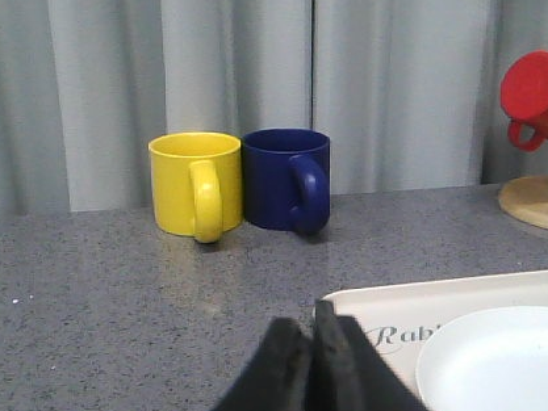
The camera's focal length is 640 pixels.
* **the spot at pixel (72, 219) distance from lens:** 26.4 inches
* **the spot at pixel (224, 342) or the spot at pixel (217, 97) farther away:** the spot at pixel (217, 97)
* **nearer item, the spot at pixel (525, 264) vs the spot at pixel (468, 116):** the spot at pixel (525, 264)
* **lens-to-spot at pixel (274, 301) distance:** 19.9 inches
* **depth to the spot at pixel (268, 208):** 24.7 inches
